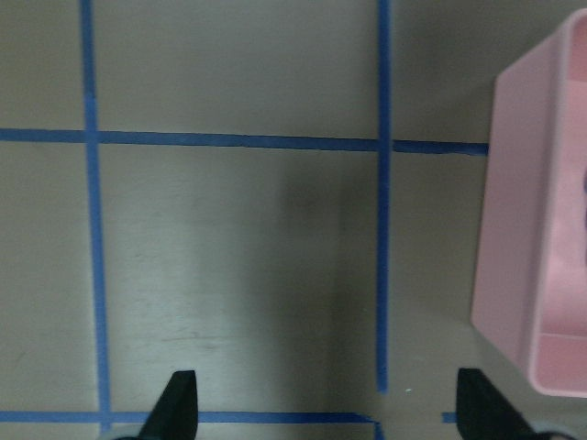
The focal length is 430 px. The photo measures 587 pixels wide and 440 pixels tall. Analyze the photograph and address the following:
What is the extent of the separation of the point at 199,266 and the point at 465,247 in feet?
0.75

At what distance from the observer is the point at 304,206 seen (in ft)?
1.17

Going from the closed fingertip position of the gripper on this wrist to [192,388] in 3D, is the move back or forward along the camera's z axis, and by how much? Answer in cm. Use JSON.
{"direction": "back", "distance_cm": 2.1}

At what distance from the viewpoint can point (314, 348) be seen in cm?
36.7

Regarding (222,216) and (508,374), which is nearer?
(222,216)

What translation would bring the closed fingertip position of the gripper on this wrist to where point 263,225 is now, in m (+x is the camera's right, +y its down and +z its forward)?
(-0.039, -0.054, 0.196)

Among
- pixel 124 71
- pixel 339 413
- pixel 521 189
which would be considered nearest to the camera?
pixel 521 189

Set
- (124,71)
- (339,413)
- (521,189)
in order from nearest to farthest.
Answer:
(521,189) < (124,71) < (339,413)

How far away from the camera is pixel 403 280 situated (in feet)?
1.20

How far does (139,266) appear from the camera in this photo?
1.158 ft

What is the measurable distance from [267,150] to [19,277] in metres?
0.23

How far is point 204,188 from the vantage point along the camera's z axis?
1.150 ft

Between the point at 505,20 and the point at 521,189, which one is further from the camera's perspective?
the point at 505,20

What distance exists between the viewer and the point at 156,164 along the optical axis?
34.6 centimetres

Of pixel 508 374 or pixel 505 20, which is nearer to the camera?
pixel 505 20

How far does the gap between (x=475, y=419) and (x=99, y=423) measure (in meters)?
0.34

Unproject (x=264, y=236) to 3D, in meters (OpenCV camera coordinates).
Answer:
(-0.026, 0.012, 0.357)

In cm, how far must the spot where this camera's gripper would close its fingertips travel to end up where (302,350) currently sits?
21.4

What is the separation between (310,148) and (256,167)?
48 millimetres

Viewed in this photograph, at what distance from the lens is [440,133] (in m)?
0.36

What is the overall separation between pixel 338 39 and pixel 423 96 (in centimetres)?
8.4

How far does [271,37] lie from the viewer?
1.124ft

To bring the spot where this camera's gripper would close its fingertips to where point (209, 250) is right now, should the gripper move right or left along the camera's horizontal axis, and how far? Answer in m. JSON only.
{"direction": "left", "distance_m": 0.084}

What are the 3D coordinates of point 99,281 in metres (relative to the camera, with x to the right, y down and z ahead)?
(-0.163, 0.050, 0.352)

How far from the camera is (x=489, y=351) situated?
0.38 meters

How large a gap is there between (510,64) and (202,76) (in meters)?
0.26

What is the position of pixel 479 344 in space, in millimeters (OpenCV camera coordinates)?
(162, 108, 375)
